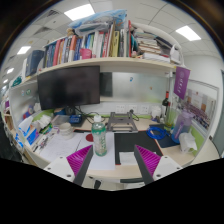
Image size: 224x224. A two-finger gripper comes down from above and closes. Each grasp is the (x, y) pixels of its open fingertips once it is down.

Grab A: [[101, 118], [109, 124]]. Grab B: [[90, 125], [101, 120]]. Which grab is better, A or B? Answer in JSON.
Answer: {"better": "B", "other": "misses"}

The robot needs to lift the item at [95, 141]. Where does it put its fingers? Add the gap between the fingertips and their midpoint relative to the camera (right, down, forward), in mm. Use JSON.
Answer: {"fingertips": [[91, 121], [105, 124]], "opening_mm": 74, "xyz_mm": [-59, 48, 367]}

